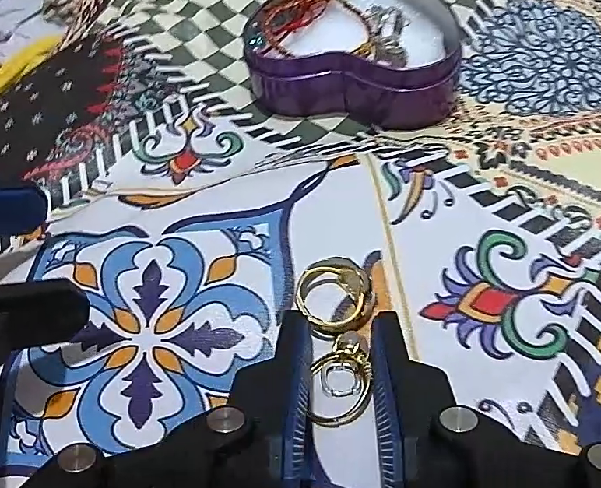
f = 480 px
The range from the camera to point (4,462) is 9.8 centimeters.
In this image, the depth of point (56,174) is roughly 19.1 centimeters.
Point (177,66) has a depth from the camera of 23.3 centimeters.
From where the picture was taken, point (482,447) is about 6.9 centimeters away.
Between point (543,352) and point (185,35), the lens is nearest to point (543,352).
